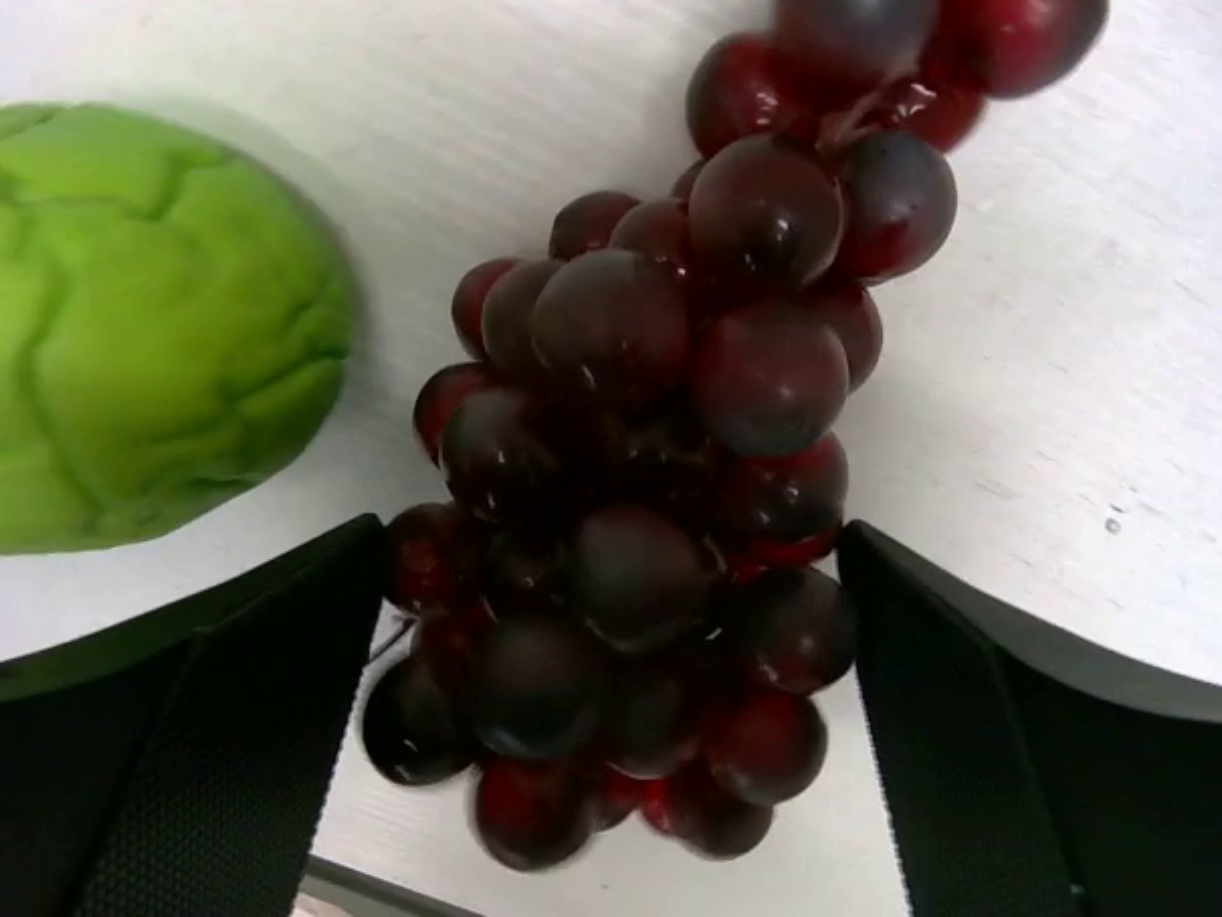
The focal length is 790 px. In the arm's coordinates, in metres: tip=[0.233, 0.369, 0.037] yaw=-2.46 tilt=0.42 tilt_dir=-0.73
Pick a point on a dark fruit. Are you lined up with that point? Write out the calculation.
Dark fruit: at (762, 740)
Going straight down, the gripper lands at: (611, 532)
Offset right in the picture ≈ 0.026 m
Offset up in the picture ≈ -0.006 m
Picture right, in the arm's axes = (cos(yaw), sin(yaw)) = (cos(-2.46), sin(-2.46)) = (-0.777, -0.630)
Picture up, in the arm's axes = (-sin(yaw), cos(yaw)) = (0.630, -0.777)
Move = offset right × picture right + offset up × picture up = 0.026 × (-0.777, -0.630) + (-0.006) × (0.630, -0.777) = (-0.024, -0.012) m
Goal = tip + move = (0.233, 0.369) + (-0.024, -0.012) = (0.209, 0.357) m
Distance to move = √((-0.024)² + (-0.012)²) = 0.027 m
Lined up (within 0.02 m)? 0.027 ≥ 0.02, so no
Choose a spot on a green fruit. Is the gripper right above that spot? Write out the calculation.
Green fruit: at (174, 301)
Going straight down, the gripper lands at: (611, 532)
Offset right in the picture ≈ -0.057 m
Offset up in the picture ≈ 0.050 m
Picture right, in the arm's axes = (cos(yaw), sin(yaw)) = (cos(-2.46), sin(-2.46)) = (-0.777, -0.630)
Picture up, in the arm's axes = (-sin(yaw), cos(yaw)) = (0.630, -0.777)
Move = offset right × picture right + offset up × picture up = -0.057 × (-0.777, -0.630) + 0.050 × (0.630, -0.777) = (0.076, -0.003) m
Goal = tip + move = (0.233, 0.369) + (0.076, -0.003) = (0.309, 0.366) m
Distance to move = √(0.076² + (-0.003)²) = 0.076 m
Lined up (within 0.02 m)? 0.076 ≥ 0.02, so no
